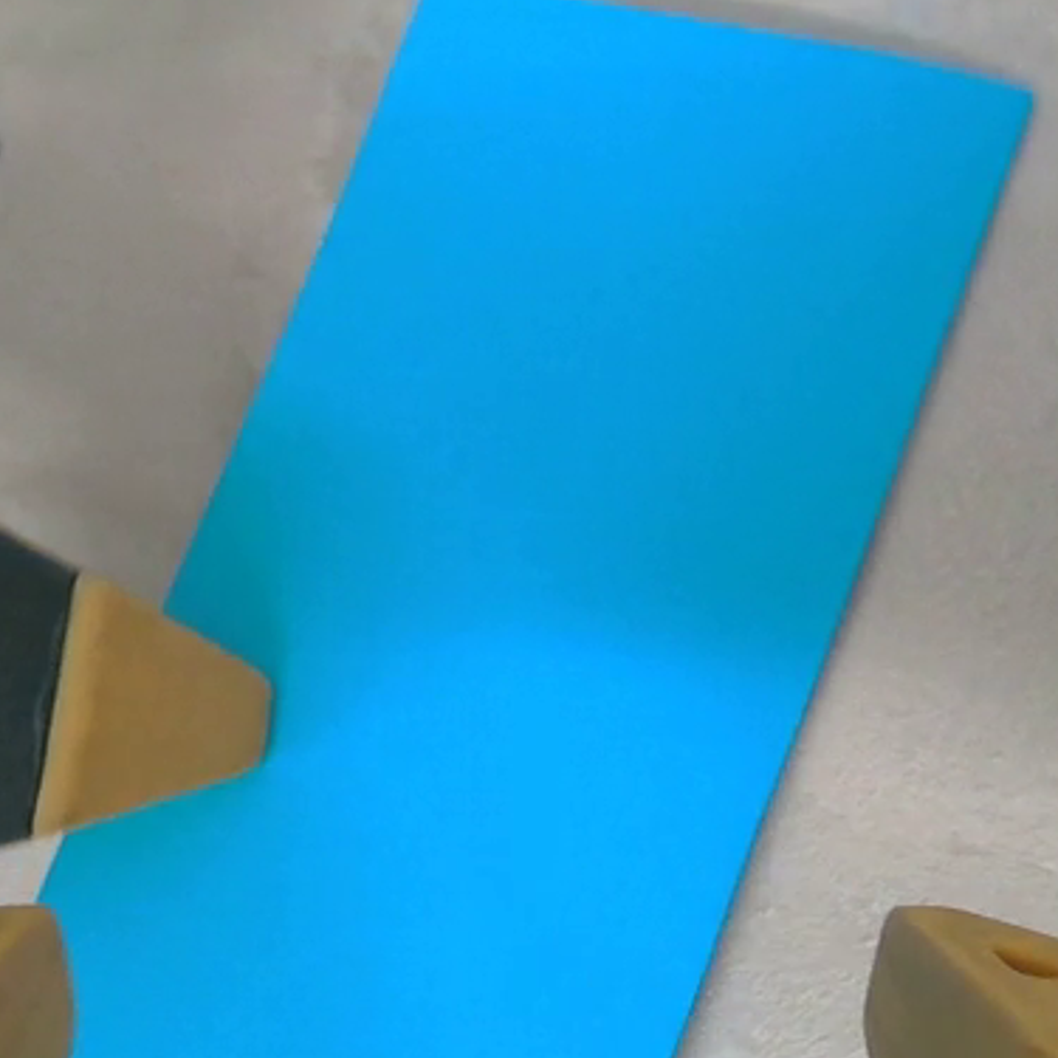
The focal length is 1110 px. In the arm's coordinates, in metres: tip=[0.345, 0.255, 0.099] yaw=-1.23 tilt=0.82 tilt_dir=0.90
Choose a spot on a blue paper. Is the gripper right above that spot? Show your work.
Blue paper: at (534, 537)
Spot straight below the gripper: (753, 882)
Gap right in the picture ≈ -0.032 m
Gap up in the picture ≈ 0.055 m
Picture right, in the arm's axes = (cos(yaw), sin(yaw)) = (cos(-1.23), sin(-1.23)) = (0.334, -0.942)
Picture up, in the arm's axes = (-sin(yaw), cos(yaw)) = (0.942, 0.334)
Move = gap right × picture right + gap up × picture up = -0.032 × (0.334, -0.942) + 0.055 × (0.942, 0.334) = (0.041, 0.049) m
New position = tip + move = (0.345, 0.255) + (0.041, 0.049) = (0.386, 0.304) m
Distance to move = √(0.041² + 0.049²) = 0.064 m
Lined up (within 0.02 m)? 0.064 ≥ 0.02, so no
